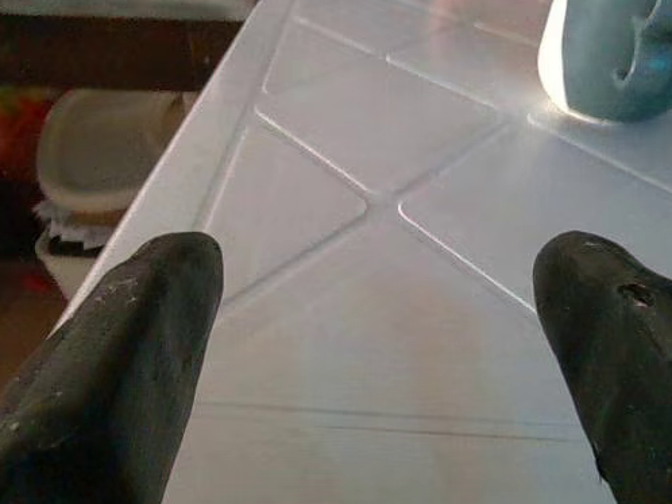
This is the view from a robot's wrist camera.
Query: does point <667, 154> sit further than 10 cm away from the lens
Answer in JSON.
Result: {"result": true}
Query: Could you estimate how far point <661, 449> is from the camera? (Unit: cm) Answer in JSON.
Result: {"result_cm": 6.5}
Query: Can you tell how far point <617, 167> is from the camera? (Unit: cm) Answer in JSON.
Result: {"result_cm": 24.1}
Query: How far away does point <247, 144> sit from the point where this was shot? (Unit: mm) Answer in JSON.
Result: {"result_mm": 250}
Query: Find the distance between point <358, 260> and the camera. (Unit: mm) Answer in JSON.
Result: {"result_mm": 191}
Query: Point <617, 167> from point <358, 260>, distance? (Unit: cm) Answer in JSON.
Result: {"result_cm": 13.5}
